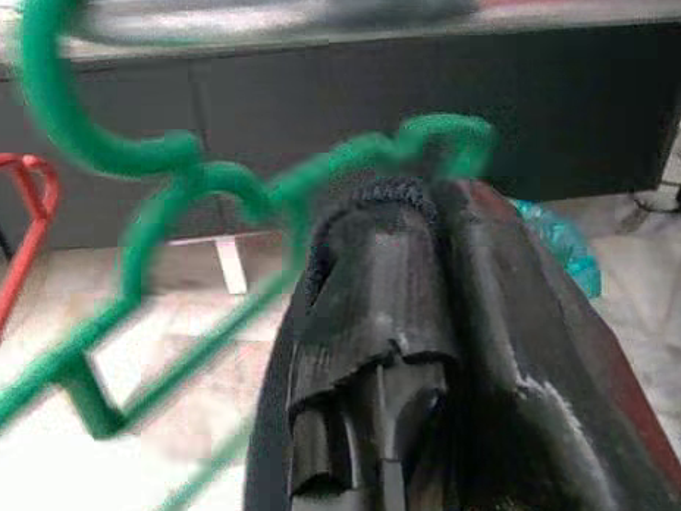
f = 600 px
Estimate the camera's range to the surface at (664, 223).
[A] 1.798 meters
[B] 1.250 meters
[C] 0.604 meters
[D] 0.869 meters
B
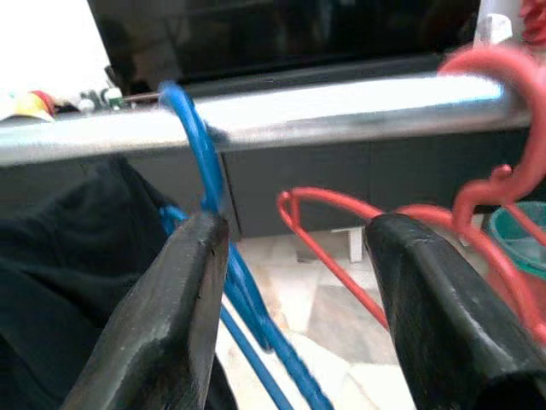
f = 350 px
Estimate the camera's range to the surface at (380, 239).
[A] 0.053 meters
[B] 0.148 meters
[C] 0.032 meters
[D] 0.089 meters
D
